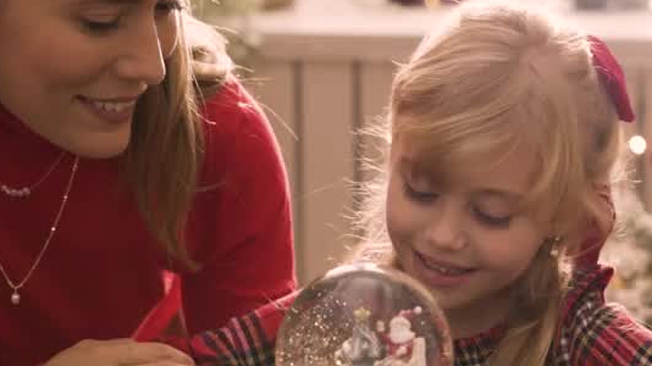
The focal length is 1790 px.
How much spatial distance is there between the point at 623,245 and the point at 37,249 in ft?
4.15

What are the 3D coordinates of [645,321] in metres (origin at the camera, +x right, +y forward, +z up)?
(0.52, 2.90, -0.23)

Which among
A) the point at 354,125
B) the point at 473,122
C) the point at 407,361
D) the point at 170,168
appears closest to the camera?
the point at 407,361

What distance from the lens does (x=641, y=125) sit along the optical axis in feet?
11.4

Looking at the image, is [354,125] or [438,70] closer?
[438,70]

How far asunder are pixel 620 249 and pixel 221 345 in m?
1.38

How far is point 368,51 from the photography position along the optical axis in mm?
3517

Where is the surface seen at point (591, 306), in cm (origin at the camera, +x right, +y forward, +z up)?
(25, 168, -12)

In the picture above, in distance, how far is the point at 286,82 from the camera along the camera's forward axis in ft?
11.8

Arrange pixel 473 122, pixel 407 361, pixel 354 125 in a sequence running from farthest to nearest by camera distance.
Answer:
pixel 354 125 → pixel 473 122 → pixel 407 361

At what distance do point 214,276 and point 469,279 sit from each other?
45 centimetres

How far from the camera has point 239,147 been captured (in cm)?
200

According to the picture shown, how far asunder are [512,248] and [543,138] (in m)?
0.11

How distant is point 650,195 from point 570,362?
6.17 feet

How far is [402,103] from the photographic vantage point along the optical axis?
5.56 ft

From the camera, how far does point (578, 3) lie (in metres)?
3.66

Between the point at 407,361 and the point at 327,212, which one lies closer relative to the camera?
the point at 407,361

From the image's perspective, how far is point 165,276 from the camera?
6.85ft

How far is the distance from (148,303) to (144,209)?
16 centimetres

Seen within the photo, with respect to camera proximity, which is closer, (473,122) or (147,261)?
(473,122)

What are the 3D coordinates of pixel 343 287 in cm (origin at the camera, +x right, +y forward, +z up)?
(1, 139, -8)

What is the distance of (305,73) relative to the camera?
358 centimetres

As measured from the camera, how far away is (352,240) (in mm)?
3507
